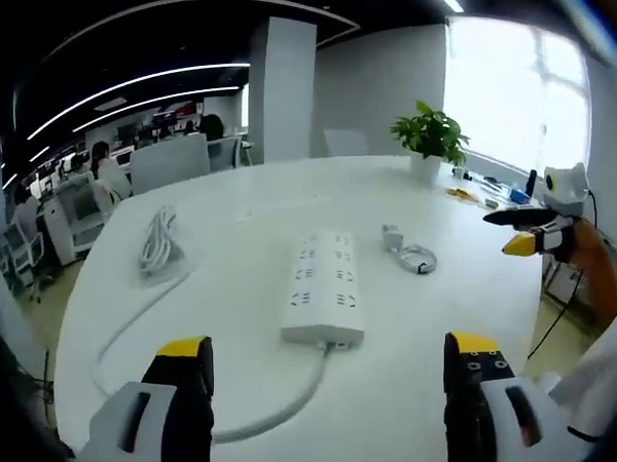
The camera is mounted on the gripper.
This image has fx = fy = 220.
Between point <294, 376> and point <334, 52>, the one more in the foreground is point <294, 376>.
From the viewpoint, point <215, 93> is farther than point <320, 119> by approximately 712 millimetres.
Of the two, point <431, 294> and point <192, 325>, the one nearest the camera is point <192, 325>.
